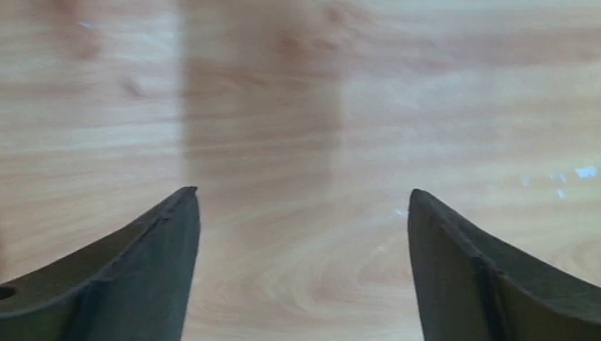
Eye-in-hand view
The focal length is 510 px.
Please verify whether the lens is less than 0.1 metres from pixel (489, 279). Return a boolean. Answer: True
Could you tell me how far apart pixel (538, 110) and pixel (543, 250) really are? [m] Answer: The distance is about 0.066 metres.
Compute the depth of pixel (50, 199) in camera coordinates. [m] Answer: 0.199 metres from the camera.
How far is pixel (543, 250) from me, looking through this camera? [m] Answer: 0.223 metres or so.
What depth does the camera see pixel (417, 61) at? [m] Answer: Its depth is about 0.187 metres.
What's the distance to pixel (545, 160) from the camera position? [m] Answer: Close to 0.206 metres.
So how far away from us is pixel (78, 148) in this picture? [m] Answer: That's 0.192 metres.
What's the distance from my viewpoint to pixel (538, 110)? [m] Answer: It's roughly 0.198 metres from the lens.
